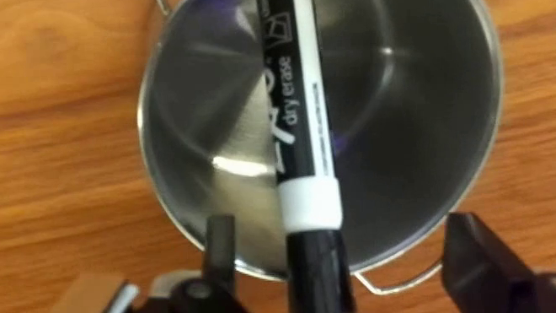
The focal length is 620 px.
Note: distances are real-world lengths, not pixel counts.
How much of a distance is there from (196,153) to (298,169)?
2.41 inches

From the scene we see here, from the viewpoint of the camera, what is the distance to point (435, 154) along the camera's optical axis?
19.5cm

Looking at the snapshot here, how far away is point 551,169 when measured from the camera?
28.3 centimetres

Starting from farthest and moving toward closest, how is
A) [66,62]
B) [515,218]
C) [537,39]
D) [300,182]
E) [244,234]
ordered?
1. [515,218]
2. [537,39]
3. [66,62]
4. [244,234]
5. [300,182]

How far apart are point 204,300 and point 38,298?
0.164 metres

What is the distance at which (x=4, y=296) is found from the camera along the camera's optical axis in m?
0.250

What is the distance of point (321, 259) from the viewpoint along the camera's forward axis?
16.9cm

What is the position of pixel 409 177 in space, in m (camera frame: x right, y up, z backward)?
(0.042, -0.007, -0.202)

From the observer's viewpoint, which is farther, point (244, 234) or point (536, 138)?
point (536, 138)

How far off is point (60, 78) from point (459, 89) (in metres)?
0.140

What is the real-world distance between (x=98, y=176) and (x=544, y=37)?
0.189 m

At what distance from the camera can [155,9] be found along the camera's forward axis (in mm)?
225

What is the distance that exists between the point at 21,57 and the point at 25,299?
102mm

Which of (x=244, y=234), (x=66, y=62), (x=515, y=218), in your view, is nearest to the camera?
(x=244, y=234)

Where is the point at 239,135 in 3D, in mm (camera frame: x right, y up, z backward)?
(-15, 8, -232)

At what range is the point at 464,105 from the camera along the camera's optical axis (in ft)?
0.602

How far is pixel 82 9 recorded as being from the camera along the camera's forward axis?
22.1 centimetres

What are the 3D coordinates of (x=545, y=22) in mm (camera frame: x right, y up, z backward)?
(108, 54, -259)

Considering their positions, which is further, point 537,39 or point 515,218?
point 515,218

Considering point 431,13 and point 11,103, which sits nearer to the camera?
point 431,13

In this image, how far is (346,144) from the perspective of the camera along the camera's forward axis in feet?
0.762

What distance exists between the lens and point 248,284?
10.68 inches
